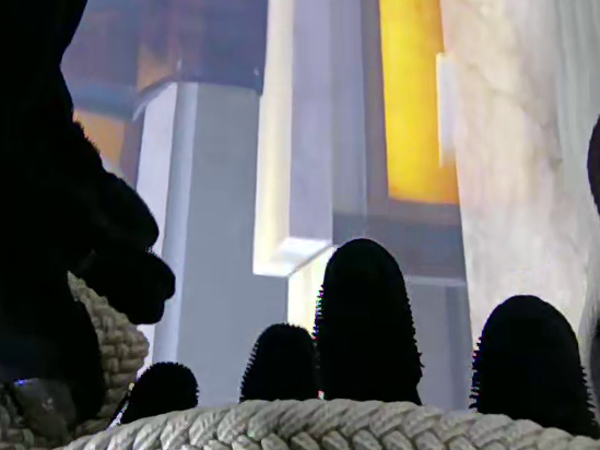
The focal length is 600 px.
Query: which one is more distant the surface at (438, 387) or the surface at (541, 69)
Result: the surface at (438, 387)
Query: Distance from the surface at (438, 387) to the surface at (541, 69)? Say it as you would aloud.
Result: twenty-four centimetres
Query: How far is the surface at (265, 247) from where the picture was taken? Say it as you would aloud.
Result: forty-nine centimetres
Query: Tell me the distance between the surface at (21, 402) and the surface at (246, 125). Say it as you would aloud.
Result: forty-four centimetres
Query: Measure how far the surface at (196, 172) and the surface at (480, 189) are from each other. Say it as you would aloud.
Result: twenty-three centimetres
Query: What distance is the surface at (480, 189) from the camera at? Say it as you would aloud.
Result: fifty centimetres
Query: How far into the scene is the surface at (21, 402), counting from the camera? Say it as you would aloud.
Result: twelve centimetres
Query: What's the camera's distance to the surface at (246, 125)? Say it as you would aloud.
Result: fifty-four centimetres
